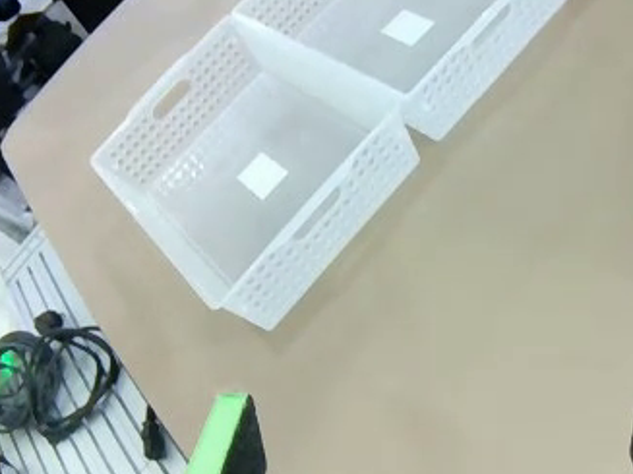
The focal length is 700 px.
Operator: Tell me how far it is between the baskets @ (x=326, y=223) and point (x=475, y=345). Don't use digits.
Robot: Fifteen centimetres.
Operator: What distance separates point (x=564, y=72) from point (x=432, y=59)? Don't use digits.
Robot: Thirteen centimetres.
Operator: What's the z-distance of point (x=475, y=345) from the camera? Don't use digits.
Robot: Forty-eight centimetres.
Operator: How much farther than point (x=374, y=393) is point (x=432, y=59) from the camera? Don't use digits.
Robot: Fourteen centimetres.
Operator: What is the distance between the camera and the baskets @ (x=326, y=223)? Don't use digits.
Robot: Fifty-five centimetres.
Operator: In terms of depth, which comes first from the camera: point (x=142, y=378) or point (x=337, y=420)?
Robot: Point (x=337, y=420).
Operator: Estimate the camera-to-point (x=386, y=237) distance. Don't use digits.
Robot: Fifty-seven centimetres.
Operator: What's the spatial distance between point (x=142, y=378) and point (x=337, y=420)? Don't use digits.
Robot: Twenty-one centimetres.
